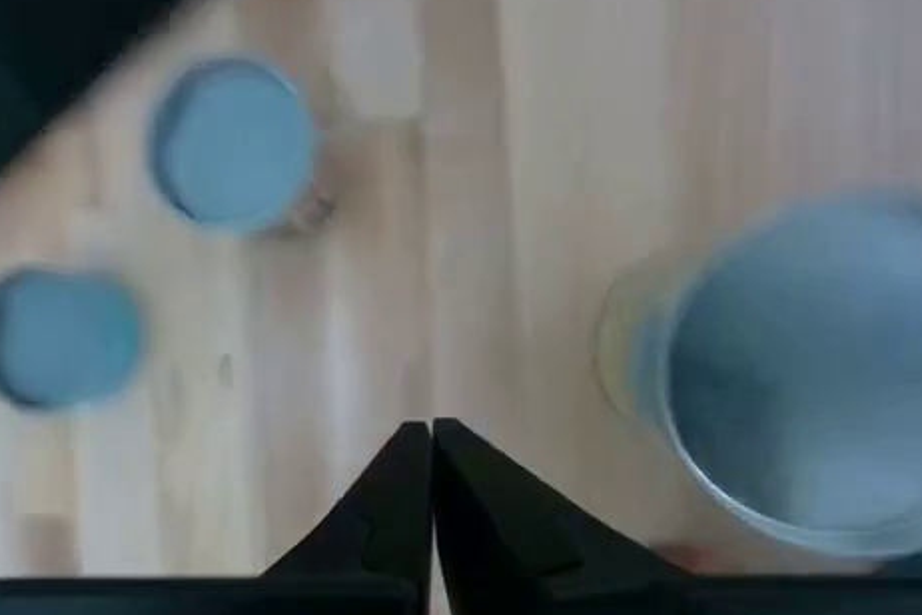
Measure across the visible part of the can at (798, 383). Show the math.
Real size ≈ 6.3 cm
Endpoints: (798, 204), (798, 544)
Size in the image = 544 - 204 = 340 px
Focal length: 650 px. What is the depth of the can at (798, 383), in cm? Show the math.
Distance from the camera = focal length · real size / size in the image = 650 · 6.3 / 340 = 12.0 cm
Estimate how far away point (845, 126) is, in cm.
20.2
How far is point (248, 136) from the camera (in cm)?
24.0
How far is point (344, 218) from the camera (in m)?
0.283
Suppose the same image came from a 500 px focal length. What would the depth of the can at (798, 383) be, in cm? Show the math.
Distance from the camera = focal length · real size / size in the image = 500 · 6.3 / 340 = 9.3 cm
